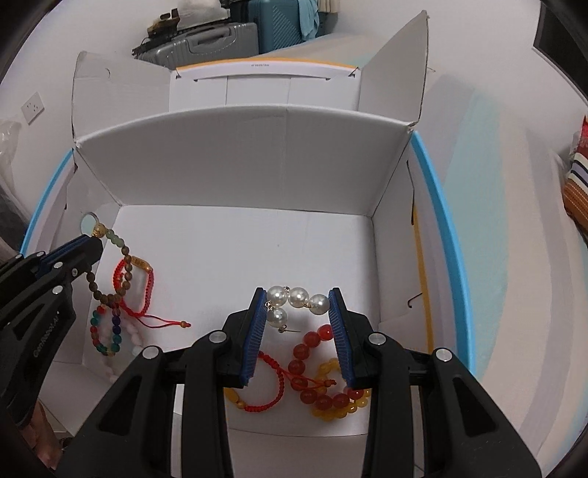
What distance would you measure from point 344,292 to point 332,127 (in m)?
0.14

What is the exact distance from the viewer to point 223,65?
28.8 centimetres

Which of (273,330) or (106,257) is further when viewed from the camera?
(106,257)

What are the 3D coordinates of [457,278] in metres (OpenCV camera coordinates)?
(0.075, 0.018, 0.088)

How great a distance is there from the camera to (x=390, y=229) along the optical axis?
0.597 feet

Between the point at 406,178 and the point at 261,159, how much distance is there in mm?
117

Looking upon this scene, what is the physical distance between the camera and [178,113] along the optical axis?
13.6 cm

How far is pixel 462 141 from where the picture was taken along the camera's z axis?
0.39m

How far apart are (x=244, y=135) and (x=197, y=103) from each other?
0.866ft

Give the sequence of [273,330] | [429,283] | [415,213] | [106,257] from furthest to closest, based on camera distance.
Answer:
[106,257]
[273,330]
[415,213]
[429,283]

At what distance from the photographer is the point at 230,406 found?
14.6cm

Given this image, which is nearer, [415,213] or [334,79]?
[415,213]

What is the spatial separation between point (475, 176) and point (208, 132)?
0.44 m

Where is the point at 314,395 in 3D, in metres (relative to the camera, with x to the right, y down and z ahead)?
(0.011, 0.125, 0.149)

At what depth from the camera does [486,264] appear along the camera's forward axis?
219mm

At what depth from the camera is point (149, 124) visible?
14.0 centimetres

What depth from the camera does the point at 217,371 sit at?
0.198 feet

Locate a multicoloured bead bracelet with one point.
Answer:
[110,331]

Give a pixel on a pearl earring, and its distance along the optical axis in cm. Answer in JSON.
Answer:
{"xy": [298, 300], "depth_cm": 11.8}
